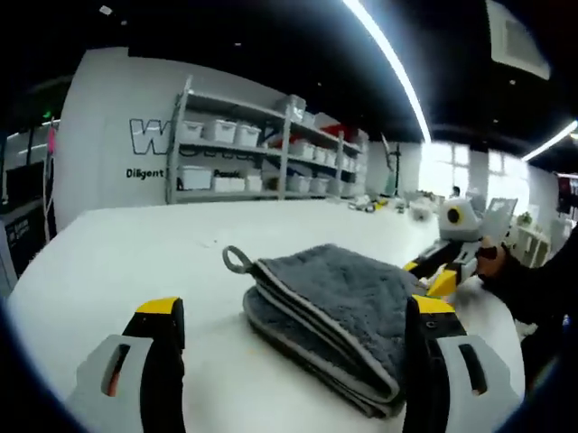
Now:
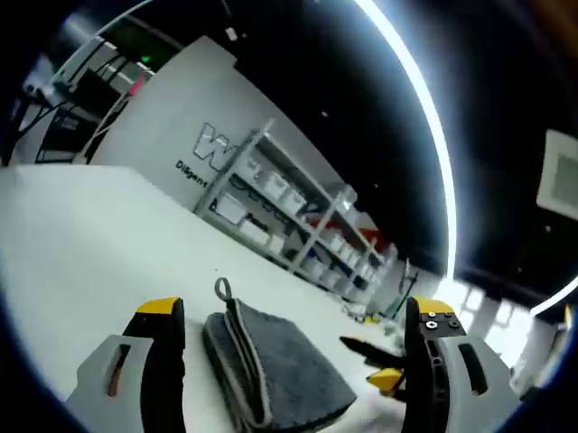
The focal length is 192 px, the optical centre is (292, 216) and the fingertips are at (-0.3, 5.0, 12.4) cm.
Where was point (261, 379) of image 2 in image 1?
[348, 338]
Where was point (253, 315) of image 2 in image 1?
[288, 266]
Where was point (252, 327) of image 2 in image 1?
[296, 283]
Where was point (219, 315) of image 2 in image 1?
[252, 292]
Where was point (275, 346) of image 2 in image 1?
[332, 287]
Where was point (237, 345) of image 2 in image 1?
[295, 315]
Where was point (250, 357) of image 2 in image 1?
[317, 320]
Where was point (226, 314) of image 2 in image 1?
[259, 286]
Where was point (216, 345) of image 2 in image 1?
[272, 330]
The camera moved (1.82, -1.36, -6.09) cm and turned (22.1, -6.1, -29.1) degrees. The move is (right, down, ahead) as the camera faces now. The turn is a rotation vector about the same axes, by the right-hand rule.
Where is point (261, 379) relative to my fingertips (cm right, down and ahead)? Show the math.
In image 1: (348, 338)
Lens distortion: too large to triangulate
Depth by eye: about 12.3 cm
Right of the camera: about -2.7 cm
Down from the camera: about 14.6 cm
From the fingertips = (right, down, depth) - fingertips = (-2.7, 14.6, 12.3) - (-0.3, 5.0, 12.4) = (-2.4, 9.6, -0.1) cm
Is that point where the fingertips would close? no
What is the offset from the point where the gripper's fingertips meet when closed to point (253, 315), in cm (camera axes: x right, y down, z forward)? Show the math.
In image 1: (288, 266)
Lens distortion: too large to triangulate
Depth by eye: about 23.7 cm
Right of the camera: about -5.4 cm
Down from the camera: about 13.8 cm
From the fingertips = (right, down, depth) - fingertips = (-5.4, 13.8, 23.7) - (-0.3, 5.0, 12.4) = (-5.1, 8.8, 11.3) cm
Is that point where the fingertips would close? no
